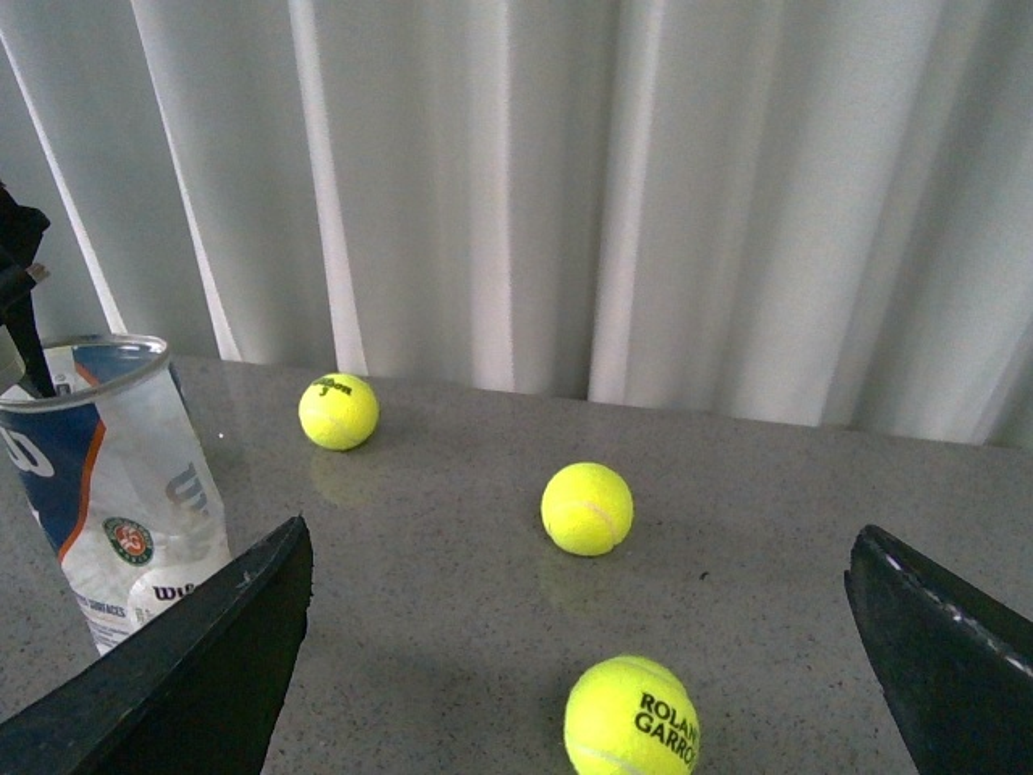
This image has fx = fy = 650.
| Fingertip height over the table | 10.9 in. |
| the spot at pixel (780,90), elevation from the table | 11.8 in. |
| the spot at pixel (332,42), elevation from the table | 12.8 in. |
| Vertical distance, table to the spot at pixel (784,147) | 10.1 in. |
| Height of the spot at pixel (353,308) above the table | 3.2 in. |
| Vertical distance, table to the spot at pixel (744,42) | 13.1 in. |
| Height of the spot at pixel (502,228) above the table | 7.0 in. |
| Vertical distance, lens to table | 13.7 in. |
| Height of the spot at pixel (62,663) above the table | 0.0 in. |
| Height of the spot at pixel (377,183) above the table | 8.2 in. |
